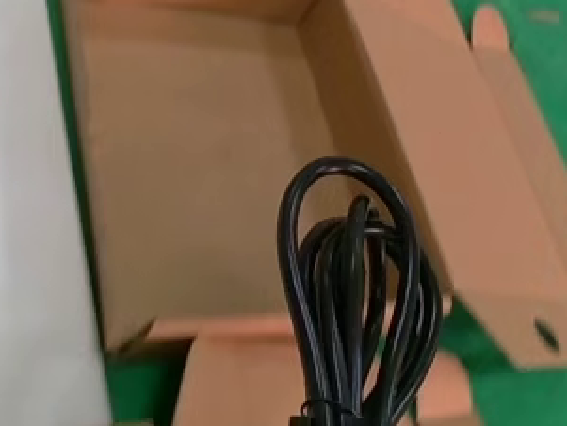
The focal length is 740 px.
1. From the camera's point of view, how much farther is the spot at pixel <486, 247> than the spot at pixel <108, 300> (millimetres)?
About 122 mm further away.
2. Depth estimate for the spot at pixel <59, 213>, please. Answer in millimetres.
The camera is 378 mm from the spot at pixel <59, 213>.
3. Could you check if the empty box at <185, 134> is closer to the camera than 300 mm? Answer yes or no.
No.
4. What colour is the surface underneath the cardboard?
The surface is green.
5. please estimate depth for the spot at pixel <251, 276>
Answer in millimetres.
Around 419 mm.
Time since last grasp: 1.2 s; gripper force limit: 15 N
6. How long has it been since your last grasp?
1.2 s
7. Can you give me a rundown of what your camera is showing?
An open, empty cardboard box with its flaps spread out lies on a green surface. In front of it is a bundled black cable, folded into loops and gathered near the bottom of the view. A pale, whitish area runs down the left edge.
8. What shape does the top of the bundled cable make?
A rounded loop
